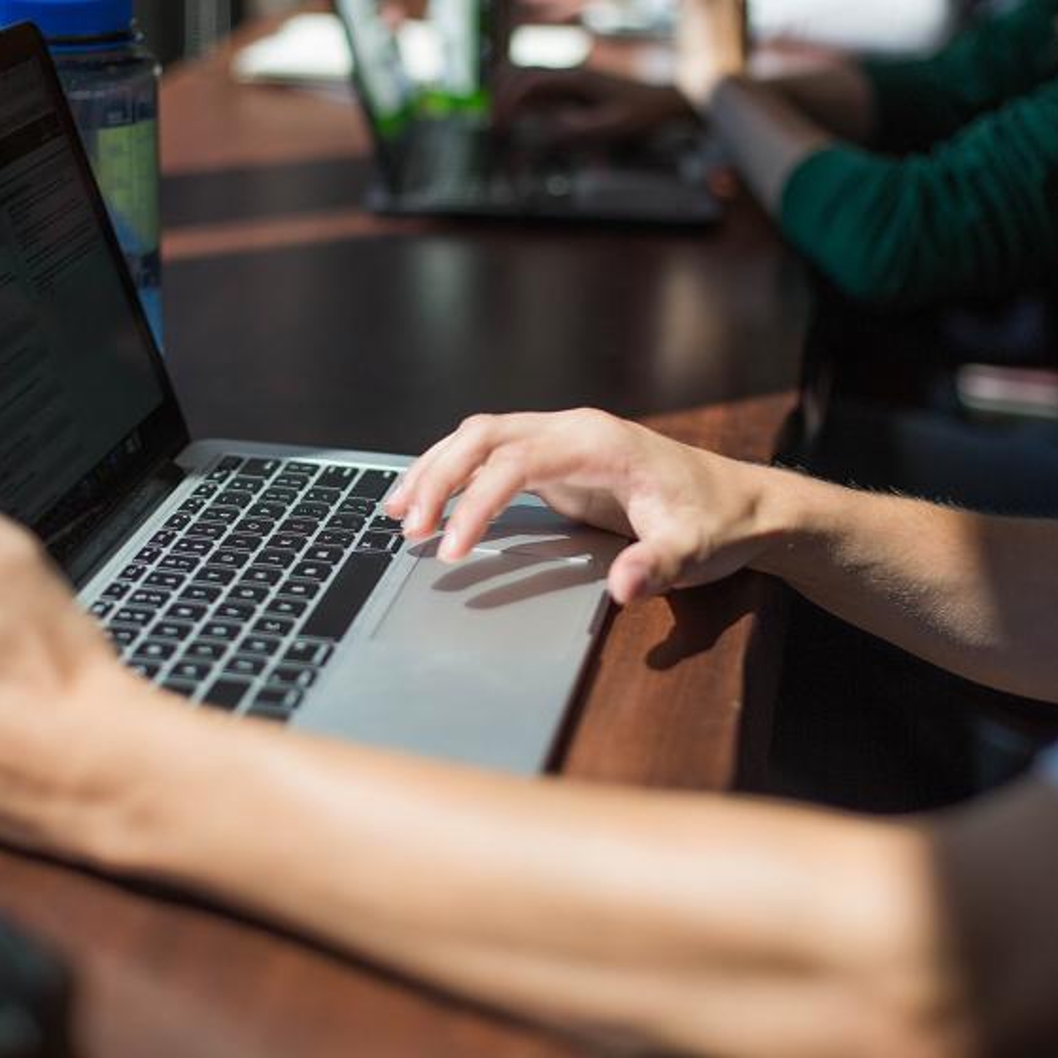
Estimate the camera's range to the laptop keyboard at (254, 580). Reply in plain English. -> That's 47.0 inches.
